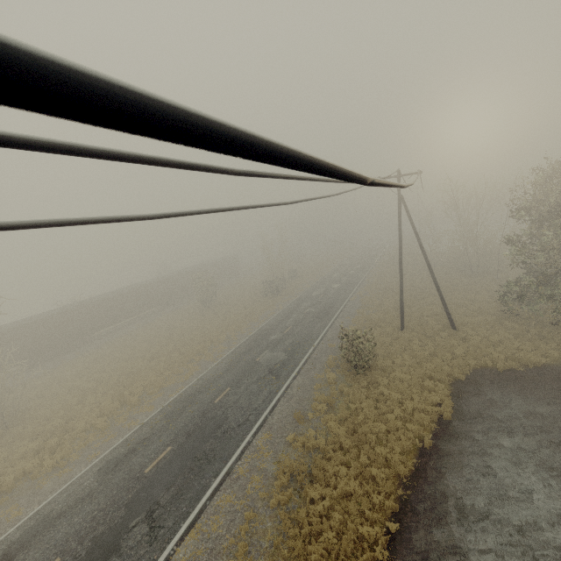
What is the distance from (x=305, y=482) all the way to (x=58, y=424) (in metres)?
17.0

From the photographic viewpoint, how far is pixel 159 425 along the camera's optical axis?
16.2m

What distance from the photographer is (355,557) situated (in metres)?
8.72

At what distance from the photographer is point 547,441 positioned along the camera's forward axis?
1138cm

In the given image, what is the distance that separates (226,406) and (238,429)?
2276 millimetres

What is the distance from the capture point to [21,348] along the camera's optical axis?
1075 inches

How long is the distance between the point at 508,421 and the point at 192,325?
1175 inches

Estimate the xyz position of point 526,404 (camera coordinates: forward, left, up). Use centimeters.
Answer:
(1338, -1172, -591)

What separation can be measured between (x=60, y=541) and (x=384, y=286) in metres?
34.4

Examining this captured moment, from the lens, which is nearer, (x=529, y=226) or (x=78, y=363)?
(x=529, y=226)

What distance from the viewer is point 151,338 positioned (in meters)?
32.1

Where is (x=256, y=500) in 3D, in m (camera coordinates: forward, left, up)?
(10.92, 0.94, -8.58)

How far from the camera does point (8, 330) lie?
26.5 meters

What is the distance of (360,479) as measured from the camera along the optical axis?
35.9 feet

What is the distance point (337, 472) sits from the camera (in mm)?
11570

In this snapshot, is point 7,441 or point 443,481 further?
point 7,441

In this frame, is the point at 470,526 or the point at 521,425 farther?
the point at 521,425

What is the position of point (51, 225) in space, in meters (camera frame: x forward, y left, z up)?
(2.50, 2.04, 0.49)

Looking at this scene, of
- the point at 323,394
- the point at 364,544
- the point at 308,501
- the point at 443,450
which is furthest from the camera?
the point at 323,394

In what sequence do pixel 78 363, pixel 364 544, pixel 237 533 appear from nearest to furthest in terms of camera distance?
1. pixel 364 544
2. pixel 237 533
3. pixel 78 363

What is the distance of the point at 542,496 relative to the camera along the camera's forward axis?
31.2 ft

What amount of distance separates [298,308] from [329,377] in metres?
15.0
